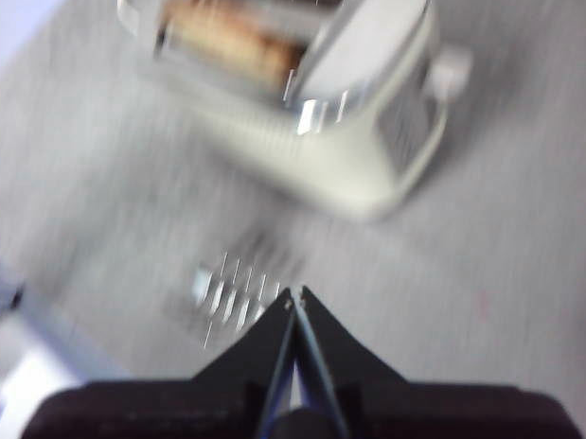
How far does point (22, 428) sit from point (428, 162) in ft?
1.736

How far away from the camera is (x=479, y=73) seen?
0.445 meters

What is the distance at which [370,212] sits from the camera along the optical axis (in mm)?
408

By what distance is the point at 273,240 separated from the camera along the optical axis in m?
0.461

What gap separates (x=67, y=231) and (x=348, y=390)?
60.2cm

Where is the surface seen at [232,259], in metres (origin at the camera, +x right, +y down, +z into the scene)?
(-0.067, 0.044, 0.469)

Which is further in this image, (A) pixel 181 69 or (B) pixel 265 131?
(A) pixel 181 69

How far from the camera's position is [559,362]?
32.6cm

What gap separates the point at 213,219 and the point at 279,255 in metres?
0.101

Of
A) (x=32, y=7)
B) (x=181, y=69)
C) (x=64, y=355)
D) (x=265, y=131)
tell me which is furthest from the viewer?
(x=32, y=7)

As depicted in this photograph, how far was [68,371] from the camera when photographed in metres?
0.493

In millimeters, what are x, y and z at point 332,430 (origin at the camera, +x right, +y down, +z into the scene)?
(7, 37, 75)

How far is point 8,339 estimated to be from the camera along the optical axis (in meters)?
0.542

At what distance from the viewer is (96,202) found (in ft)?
1.911

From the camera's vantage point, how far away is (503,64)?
43.9 cm

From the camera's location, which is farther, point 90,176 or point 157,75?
point 90,176

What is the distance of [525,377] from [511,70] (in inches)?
11.66

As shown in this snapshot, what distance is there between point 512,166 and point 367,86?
203 mm

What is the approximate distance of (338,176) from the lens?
342mm

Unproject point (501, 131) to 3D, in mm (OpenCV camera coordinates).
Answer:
(202, -86, 413)

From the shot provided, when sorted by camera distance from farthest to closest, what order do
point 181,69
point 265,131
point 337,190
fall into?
1. point 337,190
2. point 181,69
3. point 265,131

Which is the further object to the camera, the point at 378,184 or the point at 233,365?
the point at 378,184

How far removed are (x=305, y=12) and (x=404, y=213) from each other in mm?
206
